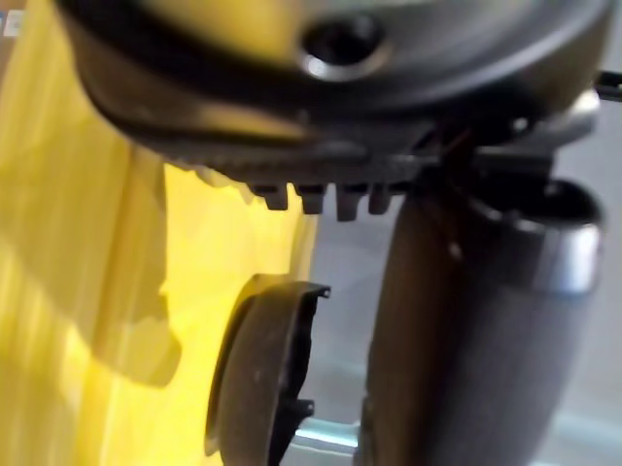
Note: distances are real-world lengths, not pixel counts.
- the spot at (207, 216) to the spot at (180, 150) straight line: 8.3 centimetres
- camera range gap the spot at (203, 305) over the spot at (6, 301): 7.8 centimetres
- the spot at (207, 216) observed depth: 13.2 centimetres
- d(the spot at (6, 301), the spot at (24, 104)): 4.5 centimetres
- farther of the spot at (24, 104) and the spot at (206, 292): The spot at (206, 292)
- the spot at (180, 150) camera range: 5.4 centimetres
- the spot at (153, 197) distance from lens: 9.8 centimetres
